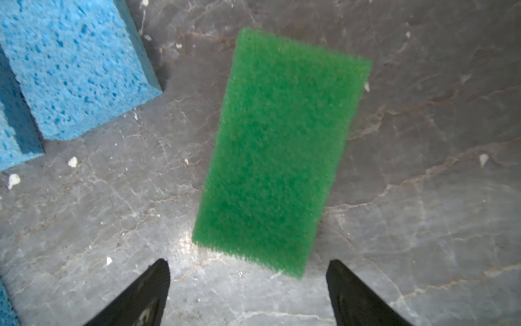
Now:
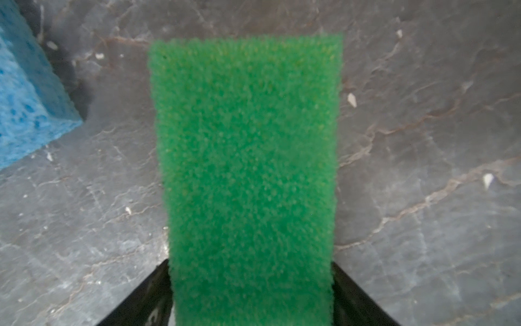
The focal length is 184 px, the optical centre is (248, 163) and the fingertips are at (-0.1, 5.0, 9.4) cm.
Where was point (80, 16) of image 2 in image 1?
[169, 18]
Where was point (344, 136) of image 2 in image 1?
[358, 114]
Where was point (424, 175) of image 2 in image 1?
[425, 151]
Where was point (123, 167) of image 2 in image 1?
[186, 128]
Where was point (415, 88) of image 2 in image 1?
[420, 79]
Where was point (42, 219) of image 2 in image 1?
[125, 162]
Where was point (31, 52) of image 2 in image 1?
[137, 41]
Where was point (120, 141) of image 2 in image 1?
[186, 108]
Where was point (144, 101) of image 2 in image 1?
[206, 80]
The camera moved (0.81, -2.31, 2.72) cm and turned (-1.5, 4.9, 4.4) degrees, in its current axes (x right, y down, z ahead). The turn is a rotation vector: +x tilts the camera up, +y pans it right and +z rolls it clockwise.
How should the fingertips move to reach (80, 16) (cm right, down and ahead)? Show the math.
Match in image 1: (169, 18)
Lens distortion: small
Without the rotation = (169, 18) rotated by (1.5, -4.9, -4.4) degrees = (136, 11)
Parallax in x = 136 - 80 = 56 px
Pixels from centre = 136 - 248 = -112 px
Depth = (focal length · move right - pixels from centre · move ahead) / parallax = (184 · 0.81 - (-112) · 2.72) / 56 = (149.04 - (-304.64)) / 56 = 453.68 / 56 = 8.1 cm
Right of the camera ≈ -7.4 cm
Down from the camera ≈ -6.1 cm
From the fingertips = (right, down, depth) - fingertips = (-7.4, -6.1, 8.1) - (-0.1, 5.0, 9.4) = (-7.3, -11.1, -1.3) cm
Between the fingers? no
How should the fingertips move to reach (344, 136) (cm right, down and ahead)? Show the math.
Match in image 1: (358, 114)
Lens distortion: small
Without the rotation = (358, 114) rotated by (1.5, -4.9, -4.4) degrees = (334, 104)
Parallax in y = 104 - 136 = -32 px
Pixels from centre = 104 - 163 = -59 px
Depth = (focal length · move down - pixels from centre · move ahead) / parallax = (184 · (-2.31) - (-59) · 2.72) / (-32) = (-425.04 - (-160.48)) / (-32) = -264.56 / (-32) = 8.3 cm
Right of the camera = (x - centre x) · depth / focal length = (344 - 248) · 8.3 / 184 = 4.3 cm
Down from the camera = (y - centre y) · depth / focal length = (136 - 163) · 8.3 / 184 = -1.2 cm
From the fingertips = (right, down, depth) - fingertips = (4.3, -1.2, 8.3) - (-0.1, 5.0, 9.4) = (4.4, -6.2, -1.1) cm
Between the fingers? no
